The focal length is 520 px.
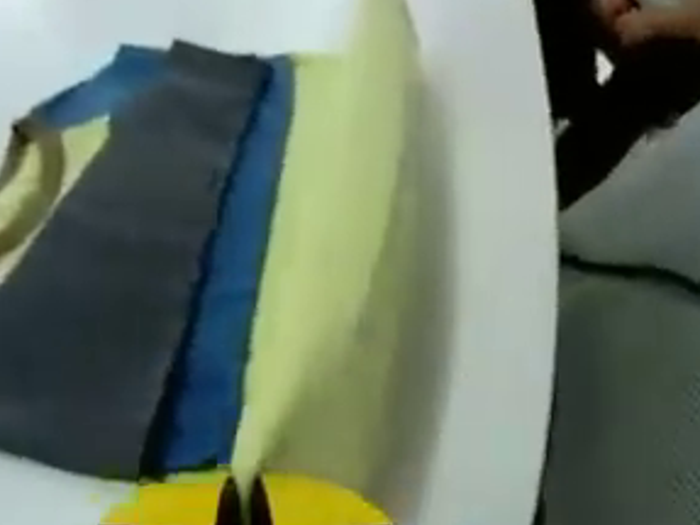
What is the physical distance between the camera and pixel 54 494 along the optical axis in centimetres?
21.4

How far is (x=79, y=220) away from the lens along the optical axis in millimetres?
295

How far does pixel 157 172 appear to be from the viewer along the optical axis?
0.319 meters

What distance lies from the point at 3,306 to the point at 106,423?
0.105 metres

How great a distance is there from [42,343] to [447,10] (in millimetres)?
432

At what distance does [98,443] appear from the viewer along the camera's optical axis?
230mm

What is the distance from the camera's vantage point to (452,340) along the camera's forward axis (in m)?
0.274

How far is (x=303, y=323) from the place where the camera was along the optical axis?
143 millimetres

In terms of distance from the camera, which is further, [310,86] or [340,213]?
[310,86]

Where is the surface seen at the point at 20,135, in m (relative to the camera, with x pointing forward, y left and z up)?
(0.332, 0.249, 0.100)

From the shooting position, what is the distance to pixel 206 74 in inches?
14.41

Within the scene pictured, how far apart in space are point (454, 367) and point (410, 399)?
0.098 ft

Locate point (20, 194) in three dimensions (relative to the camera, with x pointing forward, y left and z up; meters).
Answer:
(0.302, 0.224, 0.048)

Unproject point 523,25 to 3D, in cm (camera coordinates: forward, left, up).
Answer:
(43.9, -17.5, 21.9)

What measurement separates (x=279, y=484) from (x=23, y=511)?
195mm

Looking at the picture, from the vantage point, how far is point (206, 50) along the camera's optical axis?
14.78 inches

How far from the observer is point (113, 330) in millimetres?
263

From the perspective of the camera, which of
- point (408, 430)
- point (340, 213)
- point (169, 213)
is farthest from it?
point (169, 213)

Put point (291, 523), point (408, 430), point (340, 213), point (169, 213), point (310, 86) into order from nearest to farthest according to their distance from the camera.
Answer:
point (291, 523) < point (340, 213) < point (408, 430) < point (169, 213) < point (310, 86)

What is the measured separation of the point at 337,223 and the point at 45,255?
21.6cm

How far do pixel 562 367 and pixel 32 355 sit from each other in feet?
1.010

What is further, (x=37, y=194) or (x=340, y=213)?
(x=37, y=194)
